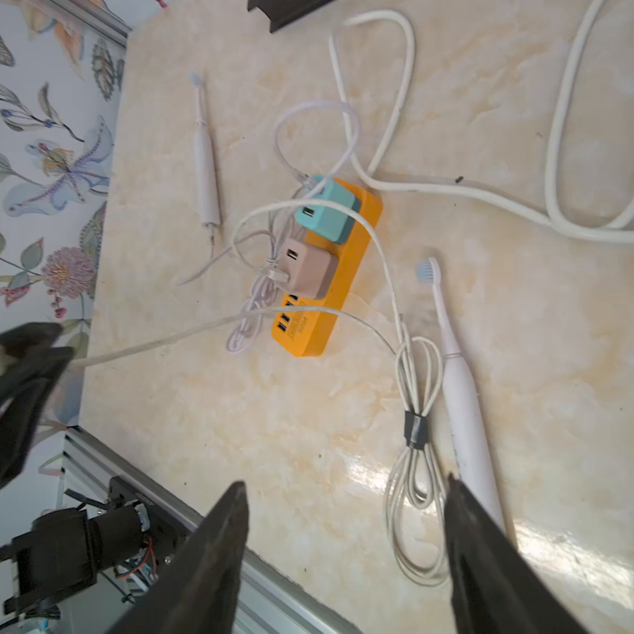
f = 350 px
Exercise: find the lateral displacement from the fingertips to the orange power strip @ (302, 331). Use cm. Return JSON. Count right as positive.
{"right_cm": -4.3}
The white electric toothbrush @ (207, 199): how far in front of the fingers, along the direction the hand points (cm)? Return JSON.
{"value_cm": 40.6}
Compute the lateral displacement of the white electric toothbrush @ (207, 199) from the center of the fingertips. Use cm. Return JSON. Positive means right.
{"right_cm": -18.4}
